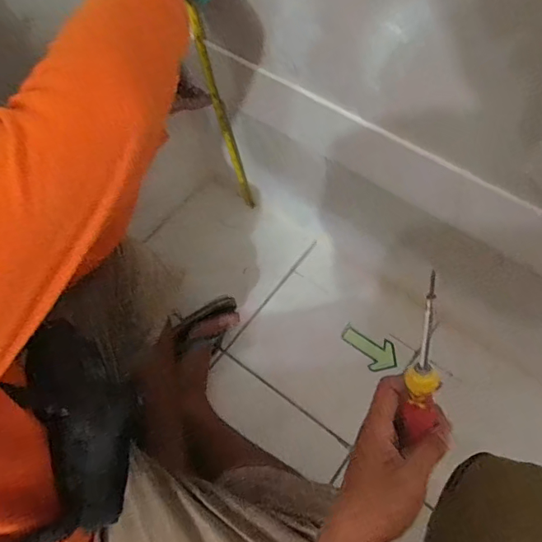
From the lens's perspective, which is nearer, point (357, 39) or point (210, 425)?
point (357, 39)

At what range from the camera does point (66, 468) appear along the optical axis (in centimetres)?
51.6

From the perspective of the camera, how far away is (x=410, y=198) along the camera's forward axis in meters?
0.642

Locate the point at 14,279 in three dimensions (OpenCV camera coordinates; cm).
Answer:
(-16.8, 0.6, 32.8)

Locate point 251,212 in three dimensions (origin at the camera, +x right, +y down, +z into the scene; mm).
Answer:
(-39, -133, 1065)

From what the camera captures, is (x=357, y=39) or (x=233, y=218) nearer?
(x=357, y=39)

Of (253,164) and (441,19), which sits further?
(253,164)

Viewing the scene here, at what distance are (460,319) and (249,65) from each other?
1.777 ft

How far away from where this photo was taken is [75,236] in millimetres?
341

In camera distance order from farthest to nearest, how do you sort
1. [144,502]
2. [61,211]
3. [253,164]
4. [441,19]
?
[253,164] > [144,502] > [441,19] > [61,211]

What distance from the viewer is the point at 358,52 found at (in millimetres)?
516

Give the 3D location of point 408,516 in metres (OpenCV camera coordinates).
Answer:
(0.105, 0.188, 0.336)

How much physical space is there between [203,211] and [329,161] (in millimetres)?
447

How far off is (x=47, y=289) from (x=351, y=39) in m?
0.400

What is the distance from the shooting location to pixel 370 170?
2.155 ft

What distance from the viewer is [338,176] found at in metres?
0.729

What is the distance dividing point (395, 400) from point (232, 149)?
0.648 m

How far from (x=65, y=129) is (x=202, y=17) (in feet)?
1.350

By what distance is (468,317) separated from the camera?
2.567 ft

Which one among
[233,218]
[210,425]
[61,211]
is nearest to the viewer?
[61,211]

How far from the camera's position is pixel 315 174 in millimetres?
781

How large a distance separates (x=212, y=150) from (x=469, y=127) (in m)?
0.659

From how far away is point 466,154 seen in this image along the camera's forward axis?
0.516m
